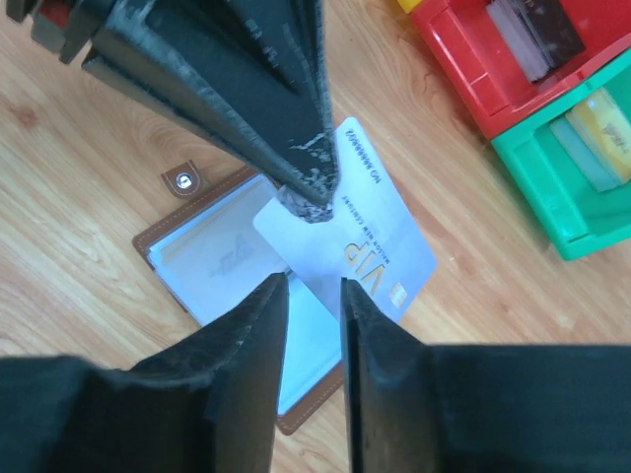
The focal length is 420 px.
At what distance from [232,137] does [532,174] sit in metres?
0.290

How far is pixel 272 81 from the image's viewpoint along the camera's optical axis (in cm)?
11.9

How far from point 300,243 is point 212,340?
0.198 ft

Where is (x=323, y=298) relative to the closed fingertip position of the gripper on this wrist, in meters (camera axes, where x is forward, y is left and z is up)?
(0.004, -0.004, -0.005)

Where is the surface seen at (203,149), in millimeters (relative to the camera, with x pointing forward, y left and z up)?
(295, 77, 60)

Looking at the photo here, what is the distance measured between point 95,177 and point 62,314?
0.086m

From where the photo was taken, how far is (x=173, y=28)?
0.098m

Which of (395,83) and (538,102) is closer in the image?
(538,102)

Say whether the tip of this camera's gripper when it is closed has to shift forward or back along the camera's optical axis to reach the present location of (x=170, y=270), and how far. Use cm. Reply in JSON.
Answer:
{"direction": "forward", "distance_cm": 11.6}

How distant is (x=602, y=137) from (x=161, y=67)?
1.351 ft

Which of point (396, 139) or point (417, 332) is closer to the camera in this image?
point (417, 332)

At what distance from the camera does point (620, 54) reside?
33.2cm

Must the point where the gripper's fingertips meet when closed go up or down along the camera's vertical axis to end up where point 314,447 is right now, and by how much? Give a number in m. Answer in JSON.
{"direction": "down", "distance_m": 0.124}

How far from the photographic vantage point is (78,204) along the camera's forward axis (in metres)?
0.266

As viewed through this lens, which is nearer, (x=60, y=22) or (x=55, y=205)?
(x=60, y=22)

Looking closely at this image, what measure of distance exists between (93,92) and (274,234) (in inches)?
8.46

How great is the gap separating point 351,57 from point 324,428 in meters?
0.283

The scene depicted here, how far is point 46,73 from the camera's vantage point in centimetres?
27.2

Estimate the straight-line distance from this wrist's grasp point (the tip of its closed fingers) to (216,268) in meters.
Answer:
0.138

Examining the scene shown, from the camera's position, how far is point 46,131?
0.876 ft

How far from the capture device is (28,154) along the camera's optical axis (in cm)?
26.2

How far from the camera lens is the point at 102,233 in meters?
0.267

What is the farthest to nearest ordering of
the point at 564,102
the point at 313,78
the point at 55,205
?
the point at 564,102, the point at 55,205, the point at 313,78

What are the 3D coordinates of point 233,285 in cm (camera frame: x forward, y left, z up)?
(27.4, 5.2, -3.1)

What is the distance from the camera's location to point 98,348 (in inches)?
10.07

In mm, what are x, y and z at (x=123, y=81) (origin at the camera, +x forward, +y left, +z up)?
(113, 51, 41)

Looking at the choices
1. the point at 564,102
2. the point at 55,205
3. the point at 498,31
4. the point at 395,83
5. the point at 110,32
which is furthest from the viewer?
the point at 498,31
